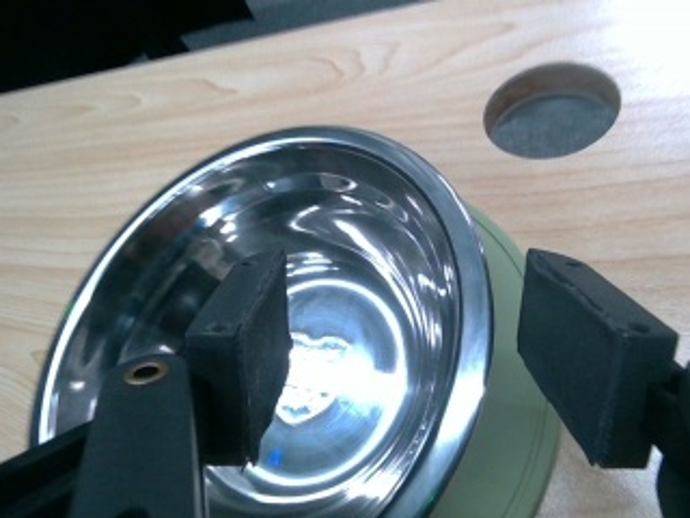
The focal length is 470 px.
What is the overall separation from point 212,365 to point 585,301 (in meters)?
0.061

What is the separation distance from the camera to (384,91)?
0.223 m

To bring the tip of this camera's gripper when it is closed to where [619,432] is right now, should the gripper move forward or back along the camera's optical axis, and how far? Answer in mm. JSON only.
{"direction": "back", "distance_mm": 41}

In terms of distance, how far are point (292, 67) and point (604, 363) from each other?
23.9cm

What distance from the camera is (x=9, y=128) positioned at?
1.268 ft

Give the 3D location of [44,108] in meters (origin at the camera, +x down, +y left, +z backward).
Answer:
(-0.119, 0.237, -0.378)

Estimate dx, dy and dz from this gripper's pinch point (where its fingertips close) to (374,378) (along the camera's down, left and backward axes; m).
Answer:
(0.032, 0.004, -0.038)

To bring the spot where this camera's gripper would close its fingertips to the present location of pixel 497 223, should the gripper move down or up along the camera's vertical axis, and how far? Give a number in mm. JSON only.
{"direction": "up", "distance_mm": 19}

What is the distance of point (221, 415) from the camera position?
2.87 inches

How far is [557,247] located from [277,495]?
0.392 feet

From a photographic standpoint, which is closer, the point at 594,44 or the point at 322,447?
the point at 322,447

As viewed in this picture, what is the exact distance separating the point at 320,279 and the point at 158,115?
0.629 feet

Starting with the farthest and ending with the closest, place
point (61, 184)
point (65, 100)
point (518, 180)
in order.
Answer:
point (65, 100) > point (61, 184) > point (518, 180)

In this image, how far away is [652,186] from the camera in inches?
5.79

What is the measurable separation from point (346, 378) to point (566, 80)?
15.2cm

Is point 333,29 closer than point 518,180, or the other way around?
point 518,180

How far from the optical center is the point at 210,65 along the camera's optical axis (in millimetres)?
302

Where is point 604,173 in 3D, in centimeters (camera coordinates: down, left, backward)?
(-2.9, -8.9, -15.6)

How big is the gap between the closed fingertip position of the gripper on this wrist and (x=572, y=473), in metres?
0.069

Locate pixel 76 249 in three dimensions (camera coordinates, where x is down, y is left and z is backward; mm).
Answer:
(-5, 148, -264)

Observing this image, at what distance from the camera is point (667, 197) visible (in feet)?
0.471

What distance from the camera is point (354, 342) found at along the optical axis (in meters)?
0.160

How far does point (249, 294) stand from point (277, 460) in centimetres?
8.9

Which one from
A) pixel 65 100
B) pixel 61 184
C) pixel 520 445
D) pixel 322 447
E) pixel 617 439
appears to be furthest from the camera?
pixel 65 100

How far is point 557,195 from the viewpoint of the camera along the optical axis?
160 mm

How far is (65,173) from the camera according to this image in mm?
311

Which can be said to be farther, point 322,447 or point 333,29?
point 333,29
